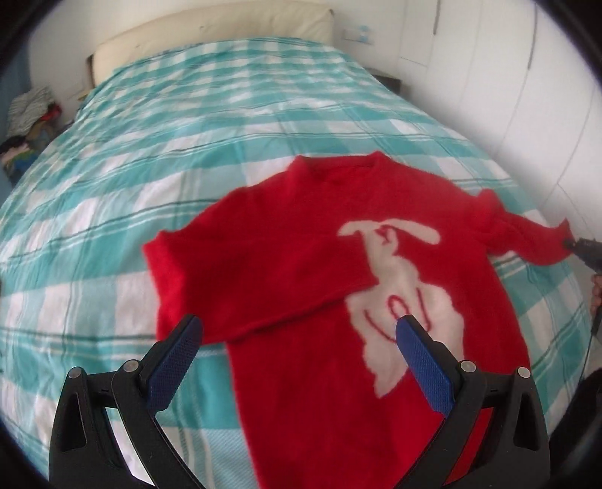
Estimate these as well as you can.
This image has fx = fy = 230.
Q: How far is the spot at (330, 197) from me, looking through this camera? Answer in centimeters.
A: 30 centimeters
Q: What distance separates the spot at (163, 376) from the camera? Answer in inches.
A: 3 inches
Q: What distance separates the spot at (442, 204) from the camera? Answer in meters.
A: 0.30 meters
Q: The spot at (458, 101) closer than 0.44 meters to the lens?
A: no
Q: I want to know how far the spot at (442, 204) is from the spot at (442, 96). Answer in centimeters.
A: 149 centimeters
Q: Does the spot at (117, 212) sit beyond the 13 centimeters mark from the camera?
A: yes
